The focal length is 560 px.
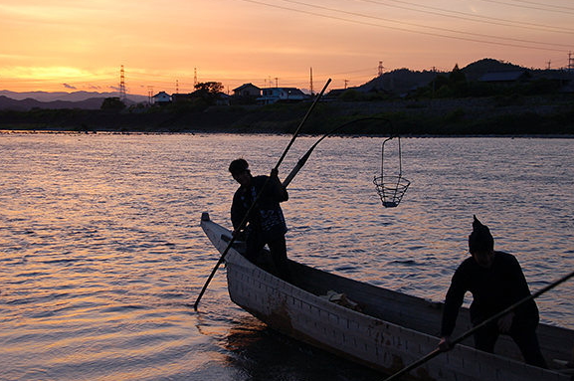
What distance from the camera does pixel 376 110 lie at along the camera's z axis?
68.9 meters

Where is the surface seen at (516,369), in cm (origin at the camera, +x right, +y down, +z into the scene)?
(176, 137, 427)

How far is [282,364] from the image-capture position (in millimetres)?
6252

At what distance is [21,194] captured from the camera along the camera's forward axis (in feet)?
63.0

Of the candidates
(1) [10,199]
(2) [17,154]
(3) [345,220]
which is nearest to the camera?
(3) [345,220]

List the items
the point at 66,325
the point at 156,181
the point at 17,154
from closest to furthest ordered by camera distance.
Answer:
the point at 66,325 → the point at 156,181 → the point at 17,154

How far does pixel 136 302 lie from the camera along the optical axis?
26.8 ft

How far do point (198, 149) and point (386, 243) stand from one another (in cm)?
3670

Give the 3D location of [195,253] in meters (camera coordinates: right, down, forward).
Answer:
(-1.87, 1.28, 11.35)

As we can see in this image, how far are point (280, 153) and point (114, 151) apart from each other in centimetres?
1363

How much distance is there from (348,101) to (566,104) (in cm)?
2882

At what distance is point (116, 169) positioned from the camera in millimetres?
29341

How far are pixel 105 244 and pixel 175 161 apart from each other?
2397 centimetres

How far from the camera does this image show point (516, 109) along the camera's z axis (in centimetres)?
5982

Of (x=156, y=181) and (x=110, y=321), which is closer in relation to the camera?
(x=110, y=321)

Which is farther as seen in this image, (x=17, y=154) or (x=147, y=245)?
(x=17, y=154)

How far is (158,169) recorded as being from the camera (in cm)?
2985

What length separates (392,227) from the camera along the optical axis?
1416 cm

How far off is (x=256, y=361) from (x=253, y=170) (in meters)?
21.9

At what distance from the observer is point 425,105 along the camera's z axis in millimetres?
67251

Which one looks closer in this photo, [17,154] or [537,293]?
[537,293]

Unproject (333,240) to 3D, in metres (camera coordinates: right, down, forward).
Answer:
(1.06, 1.13, 12.62)

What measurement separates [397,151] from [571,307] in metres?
38.0
